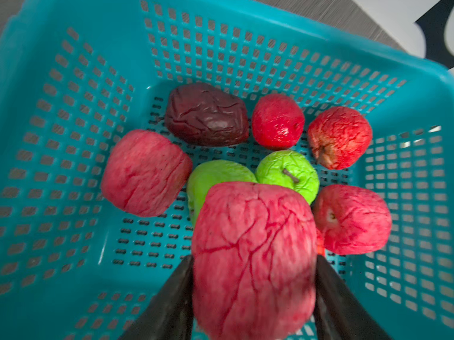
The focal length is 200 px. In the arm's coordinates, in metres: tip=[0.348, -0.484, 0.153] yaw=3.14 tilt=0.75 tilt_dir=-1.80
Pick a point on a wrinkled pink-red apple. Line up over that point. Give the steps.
Wrinkled pink-red apple: at (253, 262)
Where the gripper would land: (248, 269)
Offset right in the picture ≈ -0.004 m
Offset up in the picture ≈ 0.009 m
Picture right, in the arm's axes = (cos(yaw), sin(yaw)) = (cos(3.14), sin(3.14)) = (-1.000, 0.002)
Picture up, in the arm's axes = (-sin(yaw), cos(yaw)) = (-0.002, -1.000)
Move = offset right × picture right + offset up × picture up = -0.004 × (-1.000, 0.002) + 0.009 × (-0.002, -1.000) = (0.004, -0.009) m
Goal = tip + move = (0.348, -0.484) + (0.004, -0.009) = (0.352, -0.493) m
Length of the move = √(0.004² + (-0.009)²) = 0.010 m
Lined up before moving (within 0.02 m)? 0.010 < 0.02, so yes
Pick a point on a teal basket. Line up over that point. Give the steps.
Teal basket: at (52, 138)
Where the gripper would land: (248, 269)
Offset right in the picture ≈ -0.127 m
Offset up in the picture ≈ 0.072 m
Picture right, in the arm's axes = (cos(yaw), sin(yaw)) = (cos(3.14), sin(3.14)) = (-1.000, 0.002)
Picture up, in the arm's axes = (-sin(yaw), cos(yaw)) = (-0.002, -1.000)
Move = offset right × picture right + offset up × picture up = -0.127 × (-1.000, 0.002) + 0.072 × (-0.002, -1.000) = (0.127, -0.072) m
Goal = tip + move = (0.348, -0.484) + (0.127, -0.072) = (0.475, -0.556) m
Length of the move = √(0.127² + (-0.072)²) = 0.146 m
Lined up before moving (within 0.02 m)? 0.146 ≥ 0.02, so no
